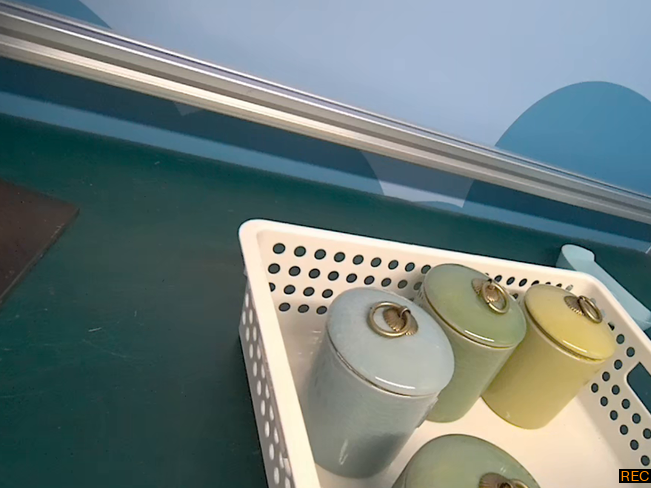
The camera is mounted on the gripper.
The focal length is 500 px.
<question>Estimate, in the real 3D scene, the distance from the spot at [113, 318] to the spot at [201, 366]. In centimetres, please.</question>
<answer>6.3 centimeters</answer>
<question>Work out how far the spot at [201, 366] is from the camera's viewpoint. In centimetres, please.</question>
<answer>32.5 centimeters</answer>
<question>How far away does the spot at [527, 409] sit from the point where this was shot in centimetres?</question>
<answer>35.2 centimeters</answer>
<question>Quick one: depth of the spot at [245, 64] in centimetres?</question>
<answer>51.7 centimeters</answer>
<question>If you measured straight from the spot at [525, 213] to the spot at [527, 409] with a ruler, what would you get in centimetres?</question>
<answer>38.1 centimeters</answer>
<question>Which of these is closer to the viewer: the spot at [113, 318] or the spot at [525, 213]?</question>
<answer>The spot at [113, 318]</answer>
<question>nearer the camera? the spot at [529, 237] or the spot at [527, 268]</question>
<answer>The spot at [527, 268]</answer>
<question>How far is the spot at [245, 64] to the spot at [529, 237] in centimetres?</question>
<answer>39.3 centimeters</answer>
